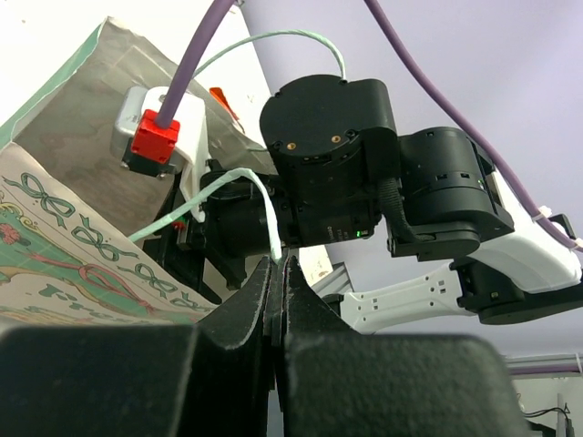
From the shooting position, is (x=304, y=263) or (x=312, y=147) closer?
(x=312, y=147)

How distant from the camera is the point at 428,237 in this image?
0.219 metres

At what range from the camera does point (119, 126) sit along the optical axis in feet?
0.587

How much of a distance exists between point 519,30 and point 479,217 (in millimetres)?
638

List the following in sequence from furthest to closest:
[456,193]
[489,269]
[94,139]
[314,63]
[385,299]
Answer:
[314,63], [385,299], [489,269], [94,139], [456,193]

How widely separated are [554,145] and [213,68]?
26.66 inches

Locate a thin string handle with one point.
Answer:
(271, 224)

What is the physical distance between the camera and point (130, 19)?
1.891 ft

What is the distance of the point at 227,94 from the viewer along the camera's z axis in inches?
29.14

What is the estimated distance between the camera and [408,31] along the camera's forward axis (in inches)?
29.79

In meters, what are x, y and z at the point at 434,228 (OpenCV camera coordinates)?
(0.085, 0.004, 0.220)

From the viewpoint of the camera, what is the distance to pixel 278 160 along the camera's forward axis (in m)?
0.187

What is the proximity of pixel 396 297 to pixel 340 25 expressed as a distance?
2.153 feet

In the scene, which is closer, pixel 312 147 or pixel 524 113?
pixel 312 147

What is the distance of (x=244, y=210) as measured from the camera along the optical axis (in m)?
0.243

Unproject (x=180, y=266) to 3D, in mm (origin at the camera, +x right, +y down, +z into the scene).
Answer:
(-74, 29, 225)

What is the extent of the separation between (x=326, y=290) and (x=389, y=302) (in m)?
0.325

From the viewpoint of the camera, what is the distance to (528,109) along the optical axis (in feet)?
2.185
